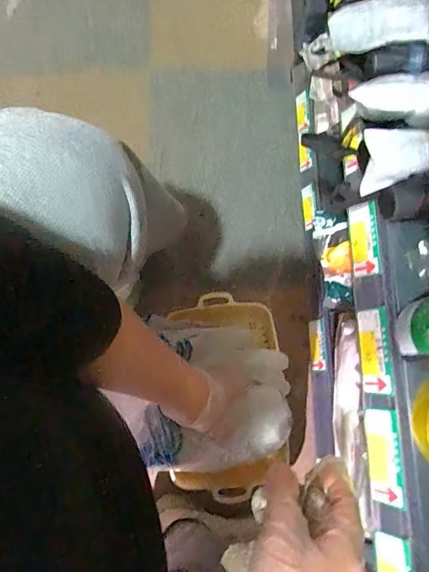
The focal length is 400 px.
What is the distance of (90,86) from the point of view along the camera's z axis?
1.07 metres

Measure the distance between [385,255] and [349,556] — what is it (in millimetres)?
276

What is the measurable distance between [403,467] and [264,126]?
714 millimetres

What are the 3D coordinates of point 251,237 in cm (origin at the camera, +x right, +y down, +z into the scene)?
(7.7, -10.1, 83.3)

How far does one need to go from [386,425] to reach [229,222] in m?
0.53

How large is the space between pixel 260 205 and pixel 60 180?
0.57 m

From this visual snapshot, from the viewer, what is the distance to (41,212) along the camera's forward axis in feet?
1.04

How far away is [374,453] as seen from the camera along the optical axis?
424mm

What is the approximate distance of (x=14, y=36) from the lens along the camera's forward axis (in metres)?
1.20

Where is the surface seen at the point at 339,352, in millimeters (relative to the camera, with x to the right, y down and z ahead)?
(193, 101, 627)

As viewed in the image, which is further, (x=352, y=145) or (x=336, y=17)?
(x=352, y=145)

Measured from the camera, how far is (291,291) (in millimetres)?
783

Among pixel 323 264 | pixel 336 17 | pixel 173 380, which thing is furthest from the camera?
pixel 323 264

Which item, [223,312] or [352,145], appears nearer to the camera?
[352,145]

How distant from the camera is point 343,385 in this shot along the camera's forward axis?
0.62 meters

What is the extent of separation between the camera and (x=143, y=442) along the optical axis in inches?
22.14

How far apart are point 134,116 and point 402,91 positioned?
93.5 centimetres

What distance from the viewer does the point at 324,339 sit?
0.71 m

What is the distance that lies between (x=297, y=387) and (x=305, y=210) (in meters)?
0.34

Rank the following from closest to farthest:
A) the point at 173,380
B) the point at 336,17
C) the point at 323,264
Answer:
the point at 336,17, the point at 173,380, the point at 323,264

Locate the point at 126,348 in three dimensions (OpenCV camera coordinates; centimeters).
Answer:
(-9.5, 6.6, 44.1)

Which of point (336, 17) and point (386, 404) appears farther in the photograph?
point (386, 404)

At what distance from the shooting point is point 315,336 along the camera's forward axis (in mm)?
724
